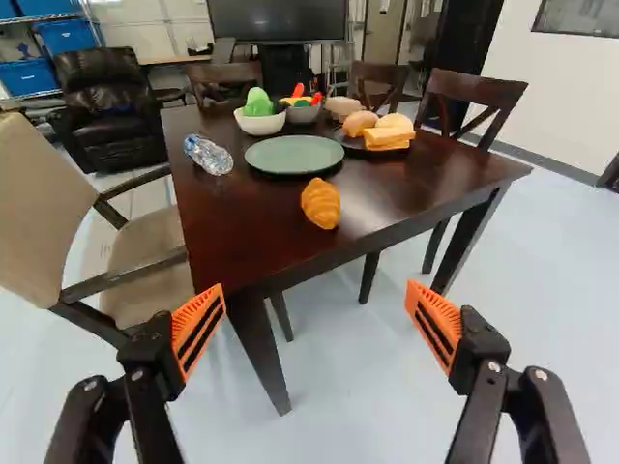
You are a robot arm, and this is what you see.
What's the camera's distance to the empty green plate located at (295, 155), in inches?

The empty green plate located at (295, 155) sits about 24.0 in away.

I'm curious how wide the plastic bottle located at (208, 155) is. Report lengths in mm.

Somewhere near 63 mm.

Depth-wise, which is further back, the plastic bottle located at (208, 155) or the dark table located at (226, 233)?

The more distant is the plastic bottle.

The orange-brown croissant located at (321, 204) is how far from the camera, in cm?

Depth: 37.6 cm.

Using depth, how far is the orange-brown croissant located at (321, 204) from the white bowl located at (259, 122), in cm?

Close to 47.7 cm.

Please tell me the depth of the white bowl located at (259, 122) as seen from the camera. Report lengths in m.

About 0.698 m from the camera.

